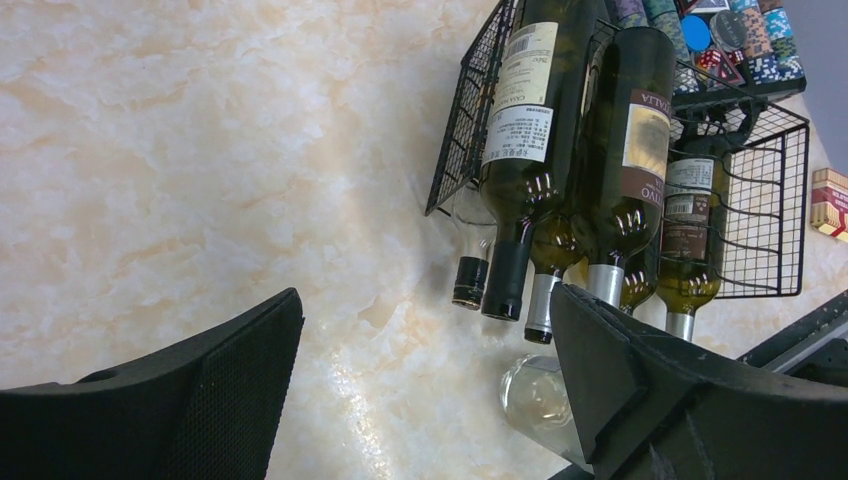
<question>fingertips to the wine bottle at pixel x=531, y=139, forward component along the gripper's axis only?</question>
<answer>7.4 in.</answer>
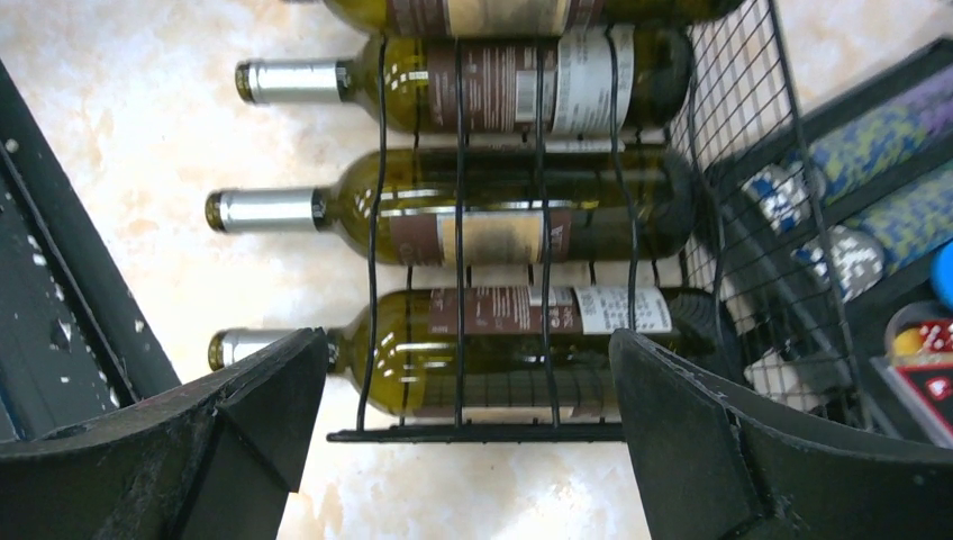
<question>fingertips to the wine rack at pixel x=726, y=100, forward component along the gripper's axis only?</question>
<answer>10.1 in.</answer>
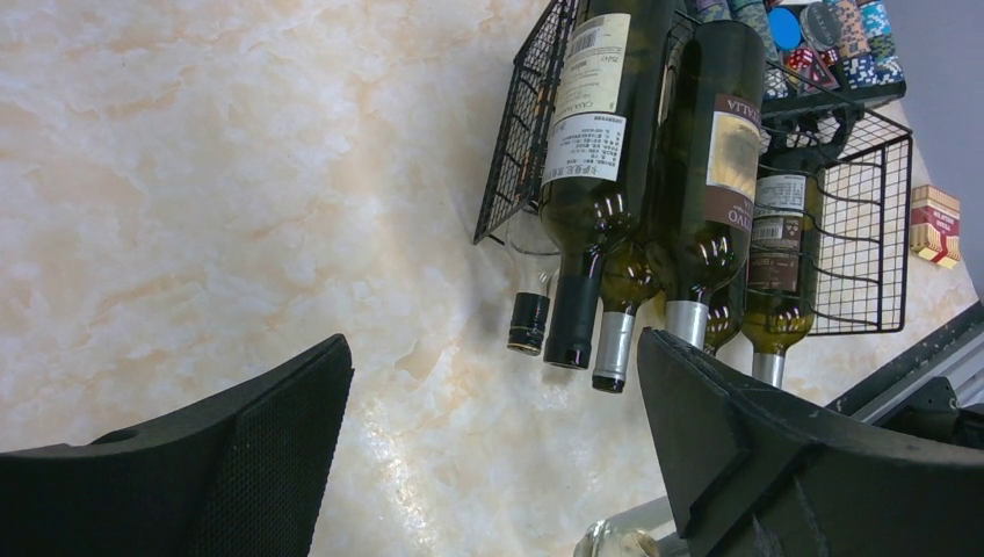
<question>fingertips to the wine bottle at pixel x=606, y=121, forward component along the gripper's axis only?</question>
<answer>8.1 in.</answer>
